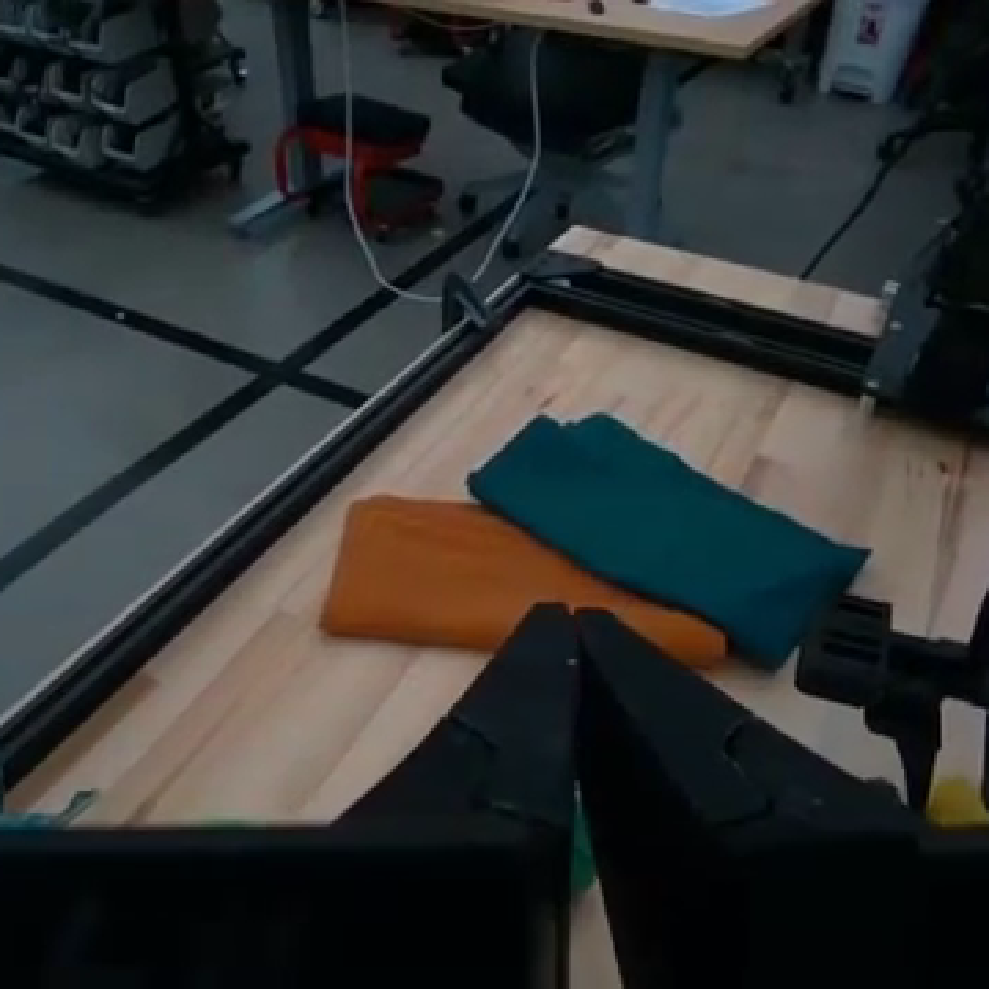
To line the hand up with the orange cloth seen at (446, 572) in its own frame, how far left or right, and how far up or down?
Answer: left by 4.0 cm, down by 17.5 cm
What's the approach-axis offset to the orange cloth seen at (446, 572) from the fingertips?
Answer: approx. 40.9 cm
